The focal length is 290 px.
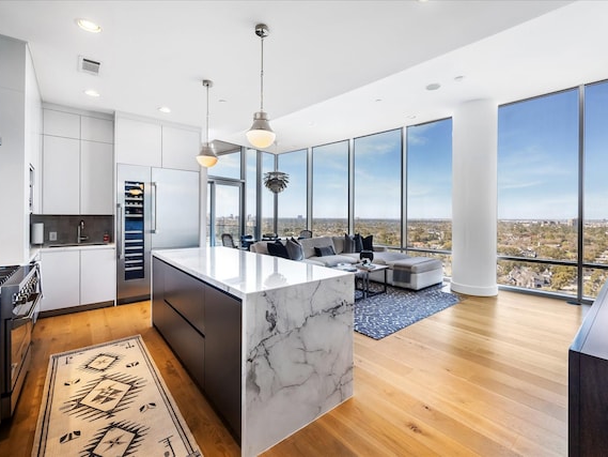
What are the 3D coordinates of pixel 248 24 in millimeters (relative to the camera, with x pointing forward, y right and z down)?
(2447, -460, -1702)

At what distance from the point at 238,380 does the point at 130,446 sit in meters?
0.74

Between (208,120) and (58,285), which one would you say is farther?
(208,120)

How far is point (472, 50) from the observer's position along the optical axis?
3.24m

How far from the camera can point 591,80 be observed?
4.01 meters

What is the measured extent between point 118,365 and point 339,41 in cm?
351

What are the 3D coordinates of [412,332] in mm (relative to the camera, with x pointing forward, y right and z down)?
(3346, 1258, 1191)

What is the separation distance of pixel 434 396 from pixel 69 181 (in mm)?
5166

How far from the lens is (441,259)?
588cm

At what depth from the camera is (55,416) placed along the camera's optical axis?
6.41 ft

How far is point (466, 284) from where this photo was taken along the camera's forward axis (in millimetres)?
4929

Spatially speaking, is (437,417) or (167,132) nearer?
(437,417)

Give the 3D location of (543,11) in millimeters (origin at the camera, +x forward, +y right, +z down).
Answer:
(2223, 1847, -1673)

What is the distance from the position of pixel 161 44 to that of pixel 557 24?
3.73 metres

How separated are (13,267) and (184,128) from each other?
10.5ft

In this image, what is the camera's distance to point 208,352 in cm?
203

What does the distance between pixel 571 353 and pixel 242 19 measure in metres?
2.88

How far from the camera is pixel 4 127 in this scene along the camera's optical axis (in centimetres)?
277

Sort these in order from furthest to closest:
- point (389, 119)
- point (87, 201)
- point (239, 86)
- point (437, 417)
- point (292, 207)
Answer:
point (292, 207) → point (389, 119) → point (87, 201) → point (239, 86) → point (437, 417)

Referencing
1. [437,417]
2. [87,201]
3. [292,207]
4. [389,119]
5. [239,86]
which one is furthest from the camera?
[292,207]

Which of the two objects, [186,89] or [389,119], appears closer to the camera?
[186,89]

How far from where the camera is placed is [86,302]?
13.6ft

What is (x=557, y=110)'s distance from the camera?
445 cm
